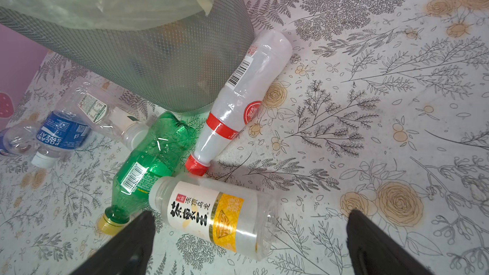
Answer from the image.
**Question:** Would you need to subtract from the green bottle seen at (146, 164)'s x-coordinate to reach the centre's x?
1: yes 2: no
**Answer:** 2

**Question:** To separate the green bottle seen at (146, 164) from the gripper, is it good advice to move the green bottle seen at (146, 164) toward the camera image's right?
1: yes 2: no
**Answer:** 2

**Question:** Suppose the picture is drawn on a screen starting at its bottom row. Which shows up first, the green bottle seen at (146, 164) or the yellow-label bottle seen at (213, 213)?
1: the green bottle 2: the yellow-label bottle
**Answer:** 2

